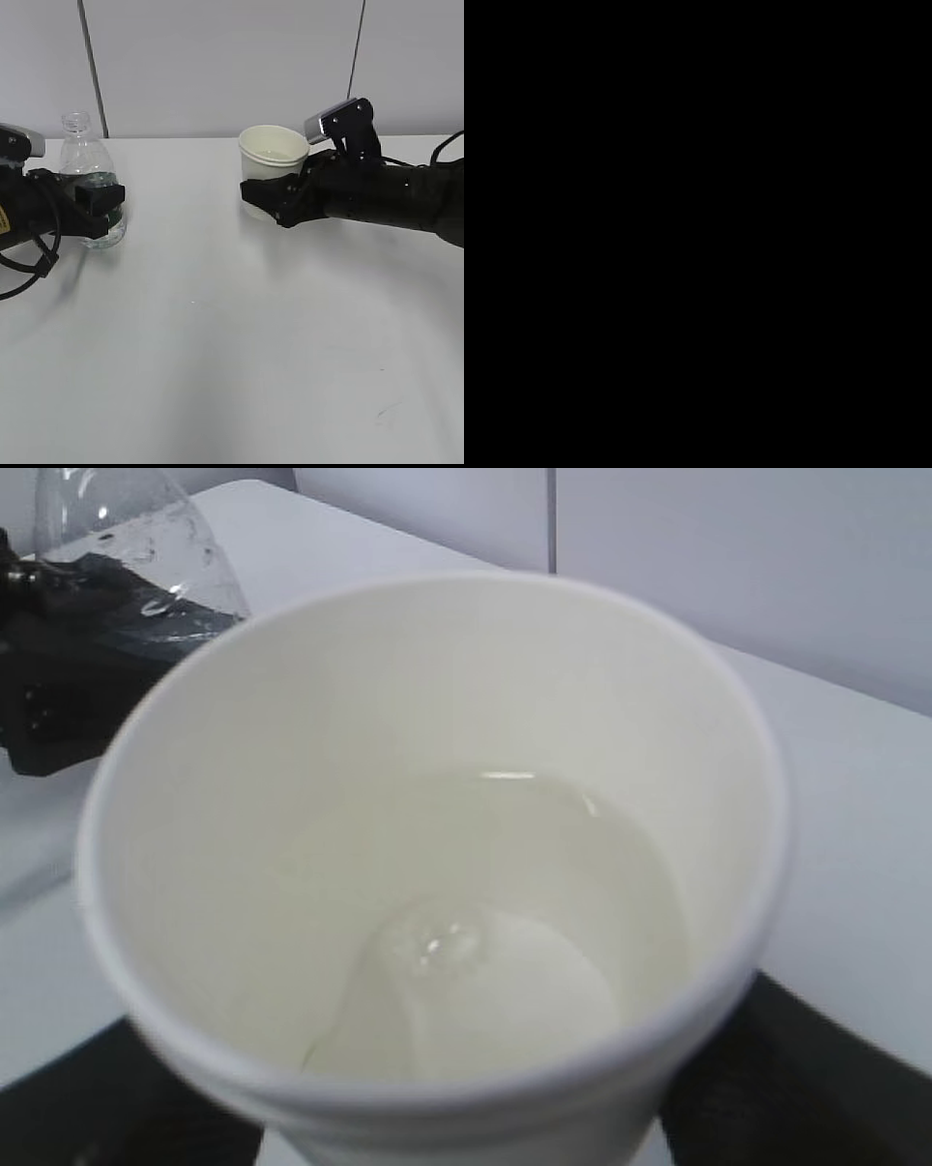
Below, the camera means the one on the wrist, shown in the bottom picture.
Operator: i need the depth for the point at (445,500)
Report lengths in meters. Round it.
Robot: About 0.51 m
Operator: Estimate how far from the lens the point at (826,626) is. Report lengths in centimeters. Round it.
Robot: About 34 cm
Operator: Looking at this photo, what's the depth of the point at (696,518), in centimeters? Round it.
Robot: About 36 cm
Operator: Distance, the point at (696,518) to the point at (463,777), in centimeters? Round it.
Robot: About 29 cm
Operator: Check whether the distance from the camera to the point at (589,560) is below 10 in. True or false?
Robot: False
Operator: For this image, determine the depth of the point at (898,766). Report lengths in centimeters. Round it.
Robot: About 29 cm
